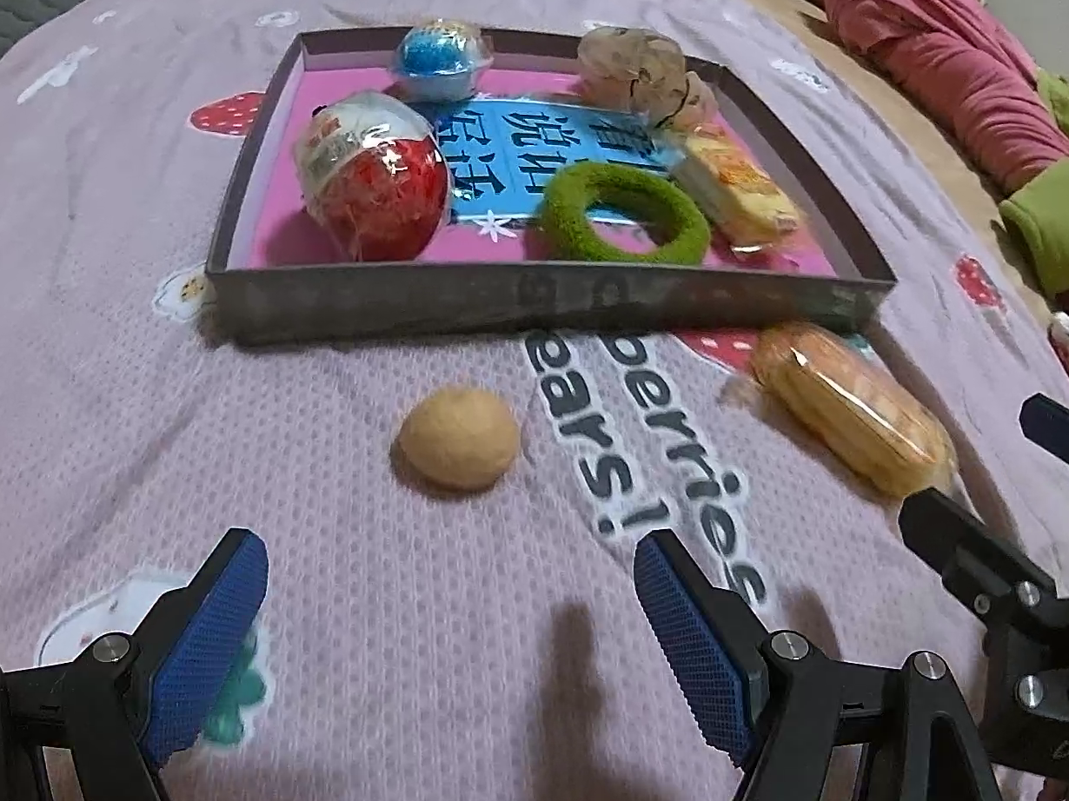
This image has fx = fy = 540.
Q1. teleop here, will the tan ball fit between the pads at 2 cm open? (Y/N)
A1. N

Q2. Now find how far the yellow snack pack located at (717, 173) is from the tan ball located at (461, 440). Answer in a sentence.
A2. A string stretched from the tan ball located at (461, 440) to the yellow snack pack located at (717, 173) would measure 18.8 cm.

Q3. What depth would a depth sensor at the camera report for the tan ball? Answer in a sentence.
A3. The estimated depth of the tan ball from the camera is 15.1 cm.

